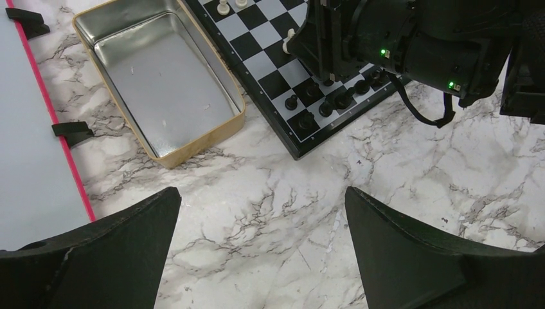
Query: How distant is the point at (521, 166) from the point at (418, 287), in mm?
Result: 458
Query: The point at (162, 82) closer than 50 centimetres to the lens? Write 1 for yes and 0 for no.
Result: 1
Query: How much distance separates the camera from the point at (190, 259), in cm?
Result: 31.1
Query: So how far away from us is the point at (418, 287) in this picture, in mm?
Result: 75
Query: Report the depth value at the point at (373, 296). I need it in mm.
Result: 108
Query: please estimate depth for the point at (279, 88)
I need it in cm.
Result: 35.5
